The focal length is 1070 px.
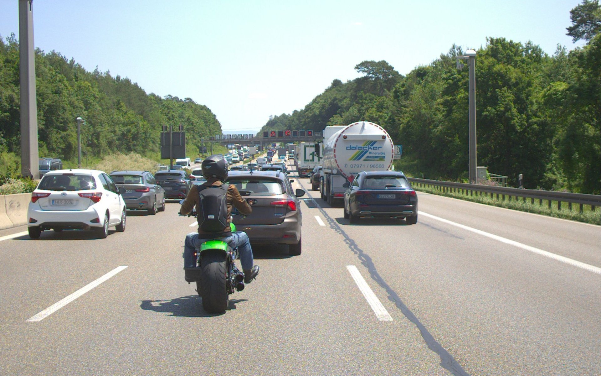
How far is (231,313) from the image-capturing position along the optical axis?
10.8 metres

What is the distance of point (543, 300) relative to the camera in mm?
12491

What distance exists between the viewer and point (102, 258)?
17.9 meters

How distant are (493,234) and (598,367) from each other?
16.8 meters

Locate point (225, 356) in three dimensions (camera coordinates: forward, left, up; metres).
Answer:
(8.64, 0.59, -1.37)

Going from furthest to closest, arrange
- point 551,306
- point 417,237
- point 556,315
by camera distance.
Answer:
point 417,237 > point 551,306 > point 556,315

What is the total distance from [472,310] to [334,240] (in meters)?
11.1

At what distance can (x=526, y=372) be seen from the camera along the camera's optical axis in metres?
8.21

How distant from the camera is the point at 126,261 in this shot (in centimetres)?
1750

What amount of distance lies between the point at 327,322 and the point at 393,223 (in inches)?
735

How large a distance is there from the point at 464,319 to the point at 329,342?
6.97ft

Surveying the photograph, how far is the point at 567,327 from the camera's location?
10.5 m

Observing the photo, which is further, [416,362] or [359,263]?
[359,263]

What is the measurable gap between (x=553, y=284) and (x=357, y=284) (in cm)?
267

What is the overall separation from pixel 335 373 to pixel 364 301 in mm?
4386

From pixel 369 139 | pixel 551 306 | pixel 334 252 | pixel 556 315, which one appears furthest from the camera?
pixel 369 139

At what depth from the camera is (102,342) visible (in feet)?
30.6

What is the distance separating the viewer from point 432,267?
1667 centimetres

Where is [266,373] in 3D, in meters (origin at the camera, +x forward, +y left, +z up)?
(8.01, 0.24, -1.41)

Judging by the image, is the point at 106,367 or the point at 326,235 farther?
the point at 326,235

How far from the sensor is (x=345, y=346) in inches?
366

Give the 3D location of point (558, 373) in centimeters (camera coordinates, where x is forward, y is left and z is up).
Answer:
(810, -196, -142)

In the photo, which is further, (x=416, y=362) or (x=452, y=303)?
(x=452, y=303)
